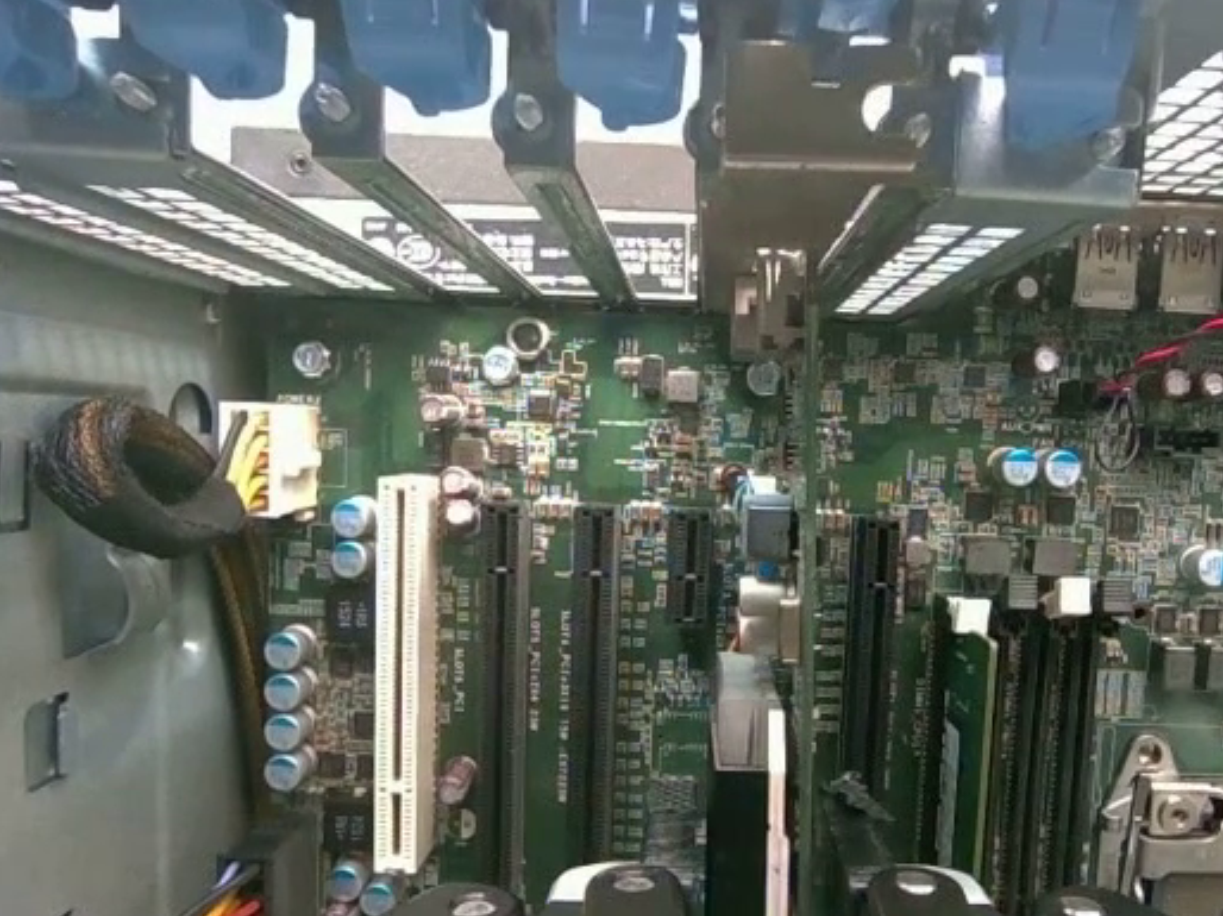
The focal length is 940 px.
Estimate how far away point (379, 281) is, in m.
0.185
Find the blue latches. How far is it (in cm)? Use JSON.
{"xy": [619, 32], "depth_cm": 8.3}
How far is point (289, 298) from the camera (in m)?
0.205
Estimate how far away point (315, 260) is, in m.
0.162
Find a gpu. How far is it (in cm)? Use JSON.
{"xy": [745, 886], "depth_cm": 13.5}
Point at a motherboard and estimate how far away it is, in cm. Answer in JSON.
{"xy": [643, 408], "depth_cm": 20.9}
